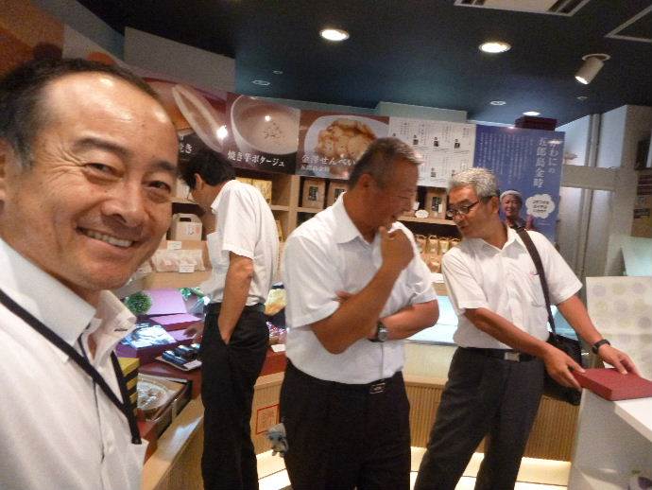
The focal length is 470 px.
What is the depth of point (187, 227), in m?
2.930
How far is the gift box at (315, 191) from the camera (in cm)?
375.1
